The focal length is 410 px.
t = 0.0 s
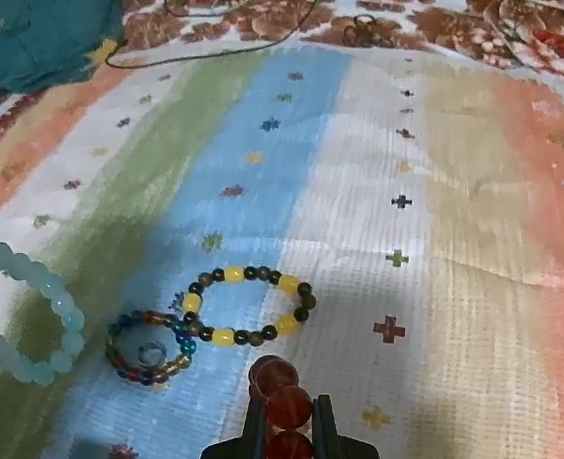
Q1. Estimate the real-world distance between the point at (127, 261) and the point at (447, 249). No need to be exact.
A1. Estimated: 0.25 meters.

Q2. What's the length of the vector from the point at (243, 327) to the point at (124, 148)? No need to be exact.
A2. Just about 0.28 meters.

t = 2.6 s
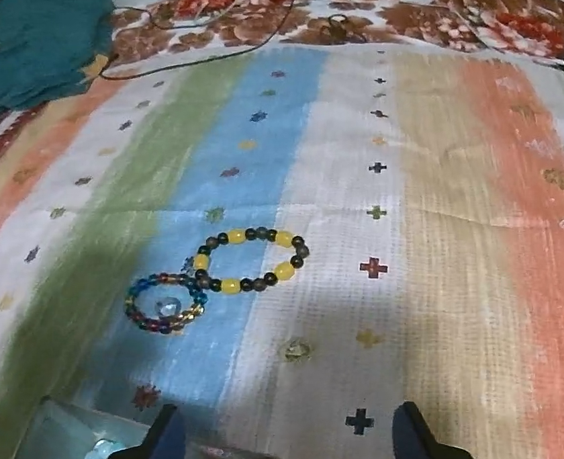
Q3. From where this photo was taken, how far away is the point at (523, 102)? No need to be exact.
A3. The camera is 0.47 meters from the point at (523, 102).

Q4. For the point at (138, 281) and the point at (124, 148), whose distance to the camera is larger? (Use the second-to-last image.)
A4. The point at (124, 148) is further.

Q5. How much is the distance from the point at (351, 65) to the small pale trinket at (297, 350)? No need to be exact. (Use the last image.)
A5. About 0.46 meters, straight-line.

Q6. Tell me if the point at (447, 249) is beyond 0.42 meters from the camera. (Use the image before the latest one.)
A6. nope

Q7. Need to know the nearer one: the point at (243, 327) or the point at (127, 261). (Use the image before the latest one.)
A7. It's the point at (243, 327).

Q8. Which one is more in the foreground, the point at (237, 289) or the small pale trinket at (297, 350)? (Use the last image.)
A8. Should be the small pale trinket at (297, 350).

